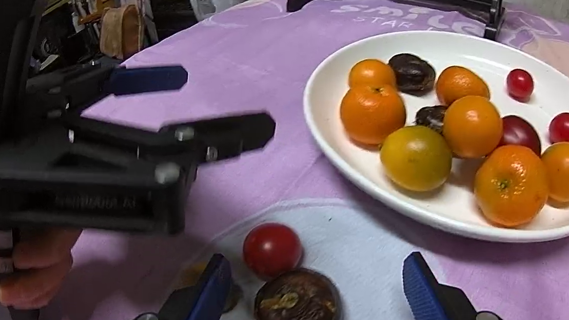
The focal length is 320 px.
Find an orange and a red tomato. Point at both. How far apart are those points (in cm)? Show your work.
Orange: pixel (509, 183), depth ≈ 13.9 cm
Red tomato: pixel (273, 251), depth ≈ 15.1 cm
Difference in the image plane ≈ 12.3 cm
Depth difference = 15.1 − 13.9 = 1.2 cm
Total distance = √(difference in the image plane² + depth difference²) = √(12.3² + 1.2²) = 12.4 cm
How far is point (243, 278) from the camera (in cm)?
16.5
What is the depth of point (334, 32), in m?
0.38
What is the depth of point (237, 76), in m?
0.33
